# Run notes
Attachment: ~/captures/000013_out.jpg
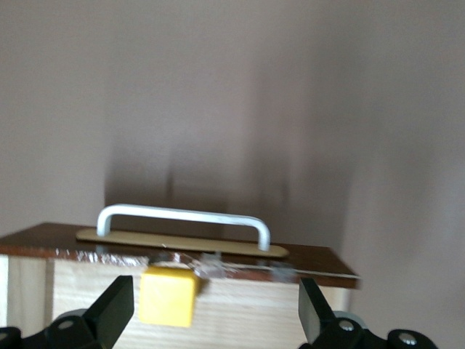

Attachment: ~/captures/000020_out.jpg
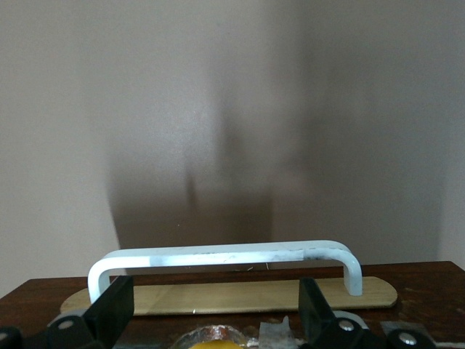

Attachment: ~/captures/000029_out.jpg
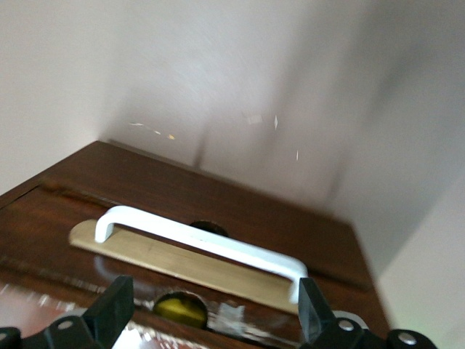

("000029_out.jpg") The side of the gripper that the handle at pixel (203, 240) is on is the left.
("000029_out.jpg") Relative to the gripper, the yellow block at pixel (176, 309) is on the left.
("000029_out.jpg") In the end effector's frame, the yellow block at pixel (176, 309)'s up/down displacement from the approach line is 2.6 centimeters down.
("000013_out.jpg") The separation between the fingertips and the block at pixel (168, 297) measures 12.5 centimeters.
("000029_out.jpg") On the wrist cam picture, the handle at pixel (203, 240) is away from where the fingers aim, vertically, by 1.5 centimeters up.
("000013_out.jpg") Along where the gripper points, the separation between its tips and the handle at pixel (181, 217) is 12.2 centimeters.
